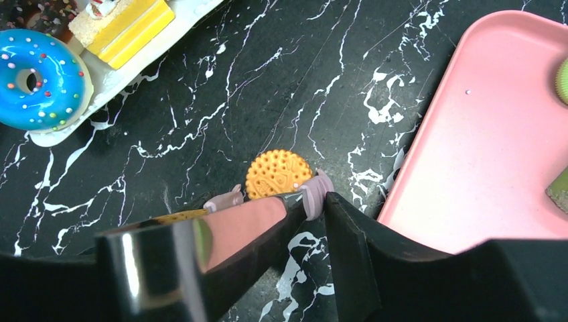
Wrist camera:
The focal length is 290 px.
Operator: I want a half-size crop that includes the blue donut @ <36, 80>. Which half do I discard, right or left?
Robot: right
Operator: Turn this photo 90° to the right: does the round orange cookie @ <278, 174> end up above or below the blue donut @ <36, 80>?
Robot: below
